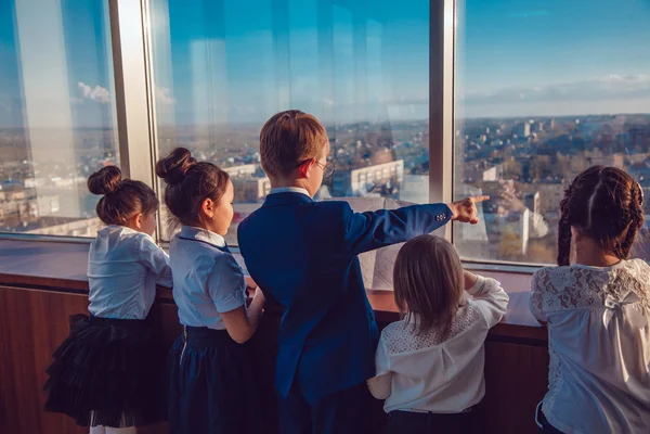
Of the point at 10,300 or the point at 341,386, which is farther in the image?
the point at 10,300

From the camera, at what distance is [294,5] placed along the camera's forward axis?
2.32 metres

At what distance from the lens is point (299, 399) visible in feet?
4.99

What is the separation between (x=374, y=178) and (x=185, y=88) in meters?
0.98

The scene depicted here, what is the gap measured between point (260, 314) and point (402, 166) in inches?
29.9

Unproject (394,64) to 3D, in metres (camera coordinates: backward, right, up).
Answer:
(-2.10, 0.24, 0.53)

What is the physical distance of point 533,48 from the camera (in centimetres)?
190

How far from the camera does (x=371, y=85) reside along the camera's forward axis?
7.05ft

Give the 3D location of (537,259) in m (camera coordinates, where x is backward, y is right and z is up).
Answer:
(-1.99, 0.70, -0.14)

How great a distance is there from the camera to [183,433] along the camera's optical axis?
1763mm

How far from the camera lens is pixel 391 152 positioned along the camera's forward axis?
214 centimetres

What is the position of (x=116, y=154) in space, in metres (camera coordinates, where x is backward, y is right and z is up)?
(-2.73, -0.95, 0.28)

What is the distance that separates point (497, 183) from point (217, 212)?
3.07 feet

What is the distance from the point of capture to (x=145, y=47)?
2.63 m

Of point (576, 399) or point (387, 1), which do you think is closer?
point (576, 399)

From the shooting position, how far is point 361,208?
194cm

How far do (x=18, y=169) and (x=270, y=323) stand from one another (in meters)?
1.93

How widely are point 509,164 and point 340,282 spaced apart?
0.85 m

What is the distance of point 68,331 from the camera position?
2.21 metres

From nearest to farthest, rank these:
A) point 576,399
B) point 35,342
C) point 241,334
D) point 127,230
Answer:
point 576,399
point 241,334
point 127,230
point 35,342

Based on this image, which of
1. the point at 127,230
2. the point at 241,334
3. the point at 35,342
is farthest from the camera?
the point at 35,342

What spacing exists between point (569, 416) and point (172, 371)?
1103mm
